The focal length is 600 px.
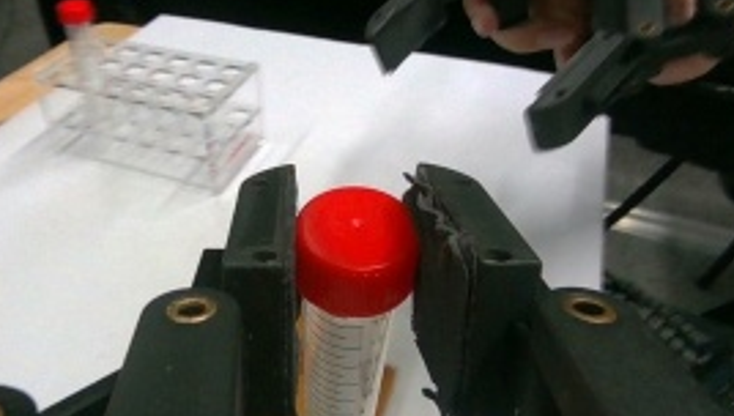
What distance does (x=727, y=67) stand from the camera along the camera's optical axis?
32.1 cm

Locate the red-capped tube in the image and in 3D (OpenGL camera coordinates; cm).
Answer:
(349, 332), at (-0.3, -2.0, -9.7)

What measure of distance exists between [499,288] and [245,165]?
1.348 feet

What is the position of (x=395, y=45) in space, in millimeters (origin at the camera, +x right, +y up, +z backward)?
(12, 72, -264)

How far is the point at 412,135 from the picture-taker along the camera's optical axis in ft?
1.671

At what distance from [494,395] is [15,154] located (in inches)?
19.60

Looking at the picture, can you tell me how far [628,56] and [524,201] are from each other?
24.7 cm

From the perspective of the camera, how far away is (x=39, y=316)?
341mm

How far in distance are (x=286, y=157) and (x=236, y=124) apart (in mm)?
48

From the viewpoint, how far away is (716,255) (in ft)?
4.477

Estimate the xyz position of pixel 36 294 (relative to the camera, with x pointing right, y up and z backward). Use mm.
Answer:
(-208, -55, -353)

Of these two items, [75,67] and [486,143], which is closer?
[75,67]

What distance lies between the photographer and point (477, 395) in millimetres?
80

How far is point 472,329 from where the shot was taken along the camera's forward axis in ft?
0.250

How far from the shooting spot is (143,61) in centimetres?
44.9

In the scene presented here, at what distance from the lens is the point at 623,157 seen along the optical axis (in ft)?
5.112

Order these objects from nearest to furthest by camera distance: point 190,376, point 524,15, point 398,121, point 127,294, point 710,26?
point 190,376, point 710,26, point 524,15, point 127,294, point 398,121

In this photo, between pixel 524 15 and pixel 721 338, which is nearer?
pixel 524 15
